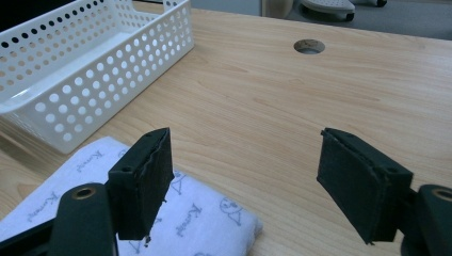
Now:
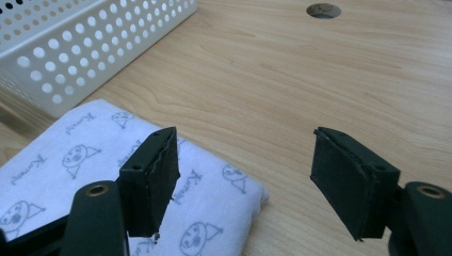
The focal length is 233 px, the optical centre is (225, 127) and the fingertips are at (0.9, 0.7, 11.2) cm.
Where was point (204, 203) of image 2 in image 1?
[203, 234]
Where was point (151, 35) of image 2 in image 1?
[153, 73]
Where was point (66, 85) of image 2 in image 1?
[76, 124]
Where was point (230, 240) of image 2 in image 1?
out of view
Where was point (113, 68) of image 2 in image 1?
[118, 105]
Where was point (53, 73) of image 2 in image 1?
[65, 114]
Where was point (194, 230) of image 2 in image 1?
out of view
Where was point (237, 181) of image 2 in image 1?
[233, 214]
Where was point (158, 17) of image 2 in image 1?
[158, 57]
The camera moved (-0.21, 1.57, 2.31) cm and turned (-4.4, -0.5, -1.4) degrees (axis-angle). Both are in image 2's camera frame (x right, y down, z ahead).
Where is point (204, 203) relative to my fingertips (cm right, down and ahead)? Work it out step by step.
In image 1: (203, 234)
Lens distortion: small, but the point shifts too little to triangulate reliably
Depth ≈ 15.3 cm
Right of the camera = (x - centre x) * depth / focal length = (204 - 225) * 15.3 / 233 = -1.4 cm
Down from the camera = (y - centre y) * depth / focal length = (203 - 127) * 15.3 / 233 = 5.0 cm
From the fingertips = (right, down, depth) - fingertips = (-1.4, 5.0, 15.3) - (0.9, 0.7, 11.2) = (-2.3, 4.3, 4.1) cm
Would the fingertips close on that exact spot? no
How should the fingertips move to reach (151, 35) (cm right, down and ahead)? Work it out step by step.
In image 1: (153, 73)
Lens distortion: small
With the camera's turn undone = (153, 73) rotated by (4.4, 0.5, 1.4) degrees = (155, 52)
Disparity in y = 52 - 35 = 17 px
Pixels from centre = 52 - 127 = -75 px
Depth = (focal length * move down - pixels from centre * move ahead) / disparity = (233 * 1.57 - (-75) * 2.31) / 17 = (365.81 - (-173.25)) / 17 = 539.06 / 17 = 31.7 cm
Right of the camera = (x - centre x) * depth / focal length = (151 - 225) * 31.7 / 233 = -10.1 cm
Down from the camera = (y - centre y) * depth / focal length = (35 - 127) * 31.7 / 233 = -12.5 cm
From the fingertips = (right, down, depth) - fingertips = (-10.1, -12.5, 31.7) - (0.9, 0.7, 11.2) = (-11.0, -13.2, 20.5) cm
Would the fingertips close on that exact spot? no
